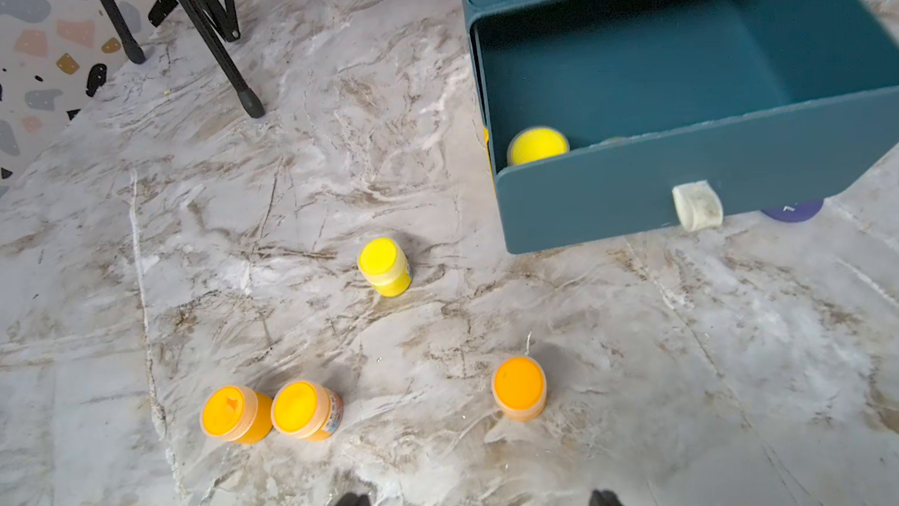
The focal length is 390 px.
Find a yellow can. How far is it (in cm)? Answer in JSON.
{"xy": [384, 266], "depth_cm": 28.8}
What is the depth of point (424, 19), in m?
0.463
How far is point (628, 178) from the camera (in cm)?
18.2
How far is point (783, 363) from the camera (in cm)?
25.1
